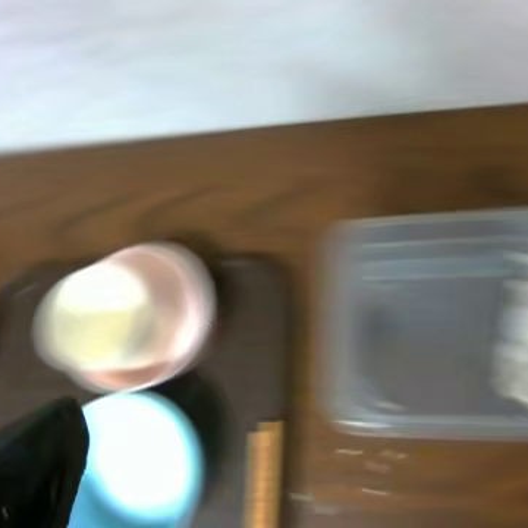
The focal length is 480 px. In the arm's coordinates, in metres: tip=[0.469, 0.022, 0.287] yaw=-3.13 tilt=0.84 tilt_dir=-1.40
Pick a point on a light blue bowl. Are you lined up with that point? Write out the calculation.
Light blue bowl: pixel (141, 481)
Going straight down, the gripper lands at: (377, 457)
Offset right in the image ~ -0.186 m
Offset up in the image ~ -0.020 m
Image right, in the arm's axes = (cos(yaw), sin(yaw)) = (cos(-3.13), sin(-3.13)) = (-1.000, -0.012)
Image up, in the arm's axes = (-sin(yaw), cos(yaw)) = (0.012, -1.000)
Move = offset right * image right + offset up * image up = -0.186 * (-1.000, -0.012) + (-0.020) * (0.012, -1.000) = (0.186, 0.022) m
Goal = tip + move = (0.469, 0.022) + (0.186, 0.022) = (0.655, 0.044) m
Length of the move = sqrt(0.186**2 + 0.022**2) = 0.187 m
Lined up (within 0.02 m)? 0.187 >= 0.02, so no
